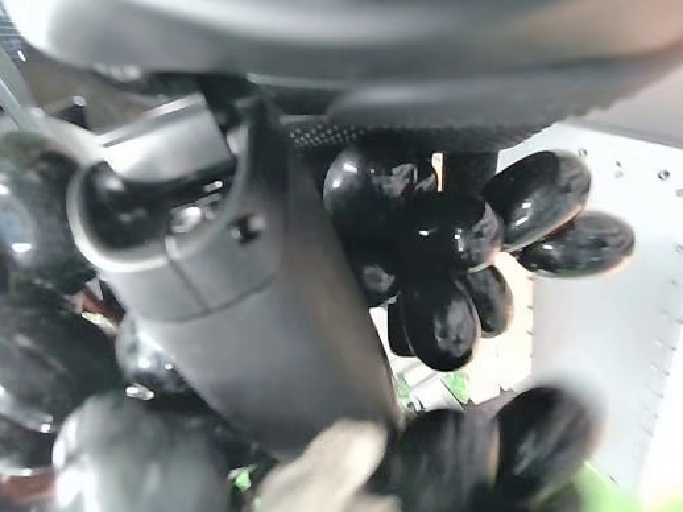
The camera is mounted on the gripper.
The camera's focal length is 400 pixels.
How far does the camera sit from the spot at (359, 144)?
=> 8.7 centimetres
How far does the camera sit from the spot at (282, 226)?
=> 6.1 centimetres
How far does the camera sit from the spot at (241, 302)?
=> 6.1 centimetres
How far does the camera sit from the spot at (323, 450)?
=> 7.4 centimetres
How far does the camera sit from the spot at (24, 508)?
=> 6.3 centimetres
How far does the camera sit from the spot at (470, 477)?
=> 7.6 centimetres
